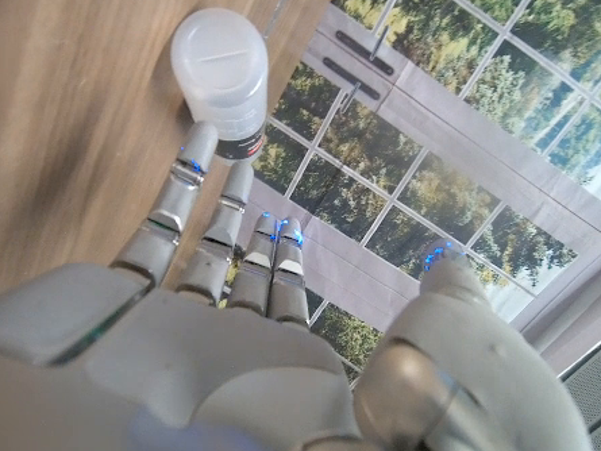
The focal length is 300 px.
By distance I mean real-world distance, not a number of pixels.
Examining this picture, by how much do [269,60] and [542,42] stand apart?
1.617ft

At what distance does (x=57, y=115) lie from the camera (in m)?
0.145

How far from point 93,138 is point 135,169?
62 mm

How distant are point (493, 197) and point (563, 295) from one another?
27.4cm

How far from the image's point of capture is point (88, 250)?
0.237 m

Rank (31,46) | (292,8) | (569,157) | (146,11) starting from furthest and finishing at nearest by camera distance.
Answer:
(569,157), (292,8), (146,11), (31,46)

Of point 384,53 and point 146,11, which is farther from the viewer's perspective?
point 384,53

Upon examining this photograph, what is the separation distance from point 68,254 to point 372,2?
0.586 m

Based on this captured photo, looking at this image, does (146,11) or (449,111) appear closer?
(146,11)

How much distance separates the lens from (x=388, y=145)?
0.612 metres

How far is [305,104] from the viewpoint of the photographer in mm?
606

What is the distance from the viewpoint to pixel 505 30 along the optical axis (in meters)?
0.537

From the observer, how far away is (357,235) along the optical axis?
67.3cm

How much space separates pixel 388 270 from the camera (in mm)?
690

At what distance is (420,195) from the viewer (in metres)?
0.636

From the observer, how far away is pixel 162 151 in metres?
0.265

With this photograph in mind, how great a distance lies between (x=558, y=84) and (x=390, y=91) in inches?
11.66

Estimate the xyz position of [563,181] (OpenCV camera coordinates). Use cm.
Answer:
(52.2, -7.9, 59.4)

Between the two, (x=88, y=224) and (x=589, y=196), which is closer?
(x=88, y=224)

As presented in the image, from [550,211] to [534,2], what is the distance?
14.03 inches

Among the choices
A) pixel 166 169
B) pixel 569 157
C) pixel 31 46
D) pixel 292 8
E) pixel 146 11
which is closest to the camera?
pixel 31 46

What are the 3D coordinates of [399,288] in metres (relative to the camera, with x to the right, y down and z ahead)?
(0.232, 0.137, 0.701)

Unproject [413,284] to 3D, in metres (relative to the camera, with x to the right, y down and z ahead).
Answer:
(0.265, 0.127, 0.695)
